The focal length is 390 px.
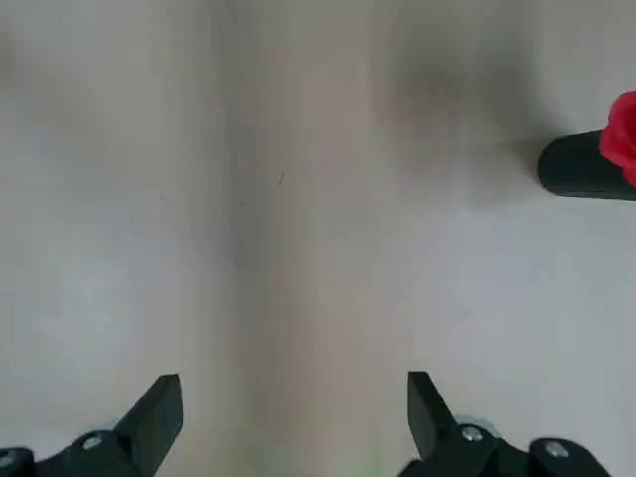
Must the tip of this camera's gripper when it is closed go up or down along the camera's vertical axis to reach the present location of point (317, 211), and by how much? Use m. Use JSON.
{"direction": "up", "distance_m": 0.101}

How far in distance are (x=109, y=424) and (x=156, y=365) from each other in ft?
0.473

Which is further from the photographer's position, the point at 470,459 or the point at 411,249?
the point at 411,249

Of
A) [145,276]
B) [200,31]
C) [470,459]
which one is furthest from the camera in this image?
[145,276]

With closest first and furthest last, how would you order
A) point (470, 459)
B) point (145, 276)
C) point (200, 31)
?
point (470, 459)
point (200, 31)
point (145, 276)

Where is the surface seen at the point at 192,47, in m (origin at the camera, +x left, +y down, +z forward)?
(0.193, -0.293, 0.580)

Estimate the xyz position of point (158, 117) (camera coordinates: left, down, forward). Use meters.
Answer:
(0.250, -0.191, 0.595)

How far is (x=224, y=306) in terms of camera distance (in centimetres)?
64.3

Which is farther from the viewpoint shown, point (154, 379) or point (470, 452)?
point (154, 379)

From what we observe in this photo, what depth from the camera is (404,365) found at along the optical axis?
0.661 metres

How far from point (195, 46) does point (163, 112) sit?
0.111m

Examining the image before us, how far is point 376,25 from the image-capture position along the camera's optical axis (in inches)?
22.67

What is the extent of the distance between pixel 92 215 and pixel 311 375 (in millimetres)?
448

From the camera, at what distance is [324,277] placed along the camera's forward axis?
63.6 centimetres

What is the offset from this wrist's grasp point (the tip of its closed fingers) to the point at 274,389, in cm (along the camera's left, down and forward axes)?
(6.9, 20.4, 51.1)

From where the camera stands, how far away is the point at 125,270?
24.89 inches

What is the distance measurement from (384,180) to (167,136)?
34.7 cm

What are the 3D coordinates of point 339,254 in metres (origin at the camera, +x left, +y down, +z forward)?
(-0.033, 0.024, 0.630)

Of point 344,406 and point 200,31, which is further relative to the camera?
point 344,406

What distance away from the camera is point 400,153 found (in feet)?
1.987

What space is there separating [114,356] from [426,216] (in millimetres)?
576

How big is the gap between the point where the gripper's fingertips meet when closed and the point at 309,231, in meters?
0.474

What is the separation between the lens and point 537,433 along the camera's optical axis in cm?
68.2

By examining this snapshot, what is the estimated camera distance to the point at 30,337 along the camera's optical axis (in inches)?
25.51

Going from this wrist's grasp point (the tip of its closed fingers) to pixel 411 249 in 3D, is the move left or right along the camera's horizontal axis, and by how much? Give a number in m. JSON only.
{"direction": "right", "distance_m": 0.160}

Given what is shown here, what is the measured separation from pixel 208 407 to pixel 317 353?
0.713 feet

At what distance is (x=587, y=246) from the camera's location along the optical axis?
63.1 cm
